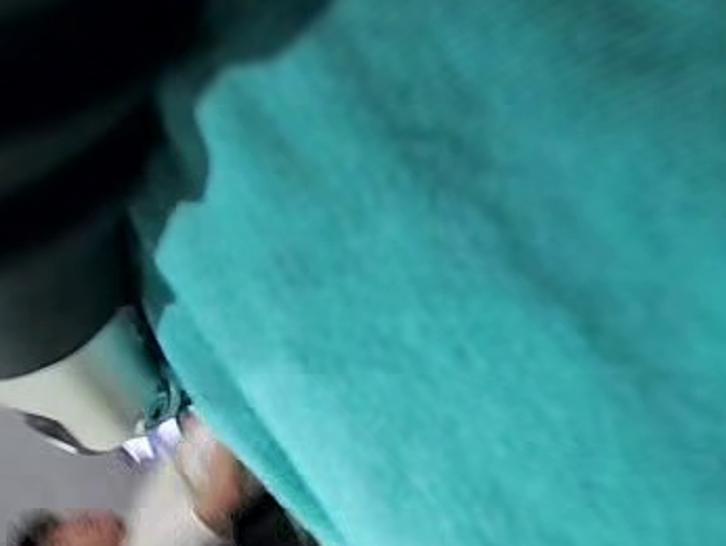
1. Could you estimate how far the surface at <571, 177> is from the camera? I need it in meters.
Around 0.071 m.
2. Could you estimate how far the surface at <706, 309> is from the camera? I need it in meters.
Around 0.068 m.
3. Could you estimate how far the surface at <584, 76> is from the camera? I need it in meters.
Around 0.069 m.
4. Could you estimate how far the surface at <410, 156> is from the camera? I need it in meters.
Around 0.075 m.
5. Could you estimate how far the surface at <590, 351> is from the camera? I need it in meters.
Around 0.071 m.
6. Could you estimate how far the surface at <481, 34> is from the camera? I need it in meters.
Around 0.071 m.
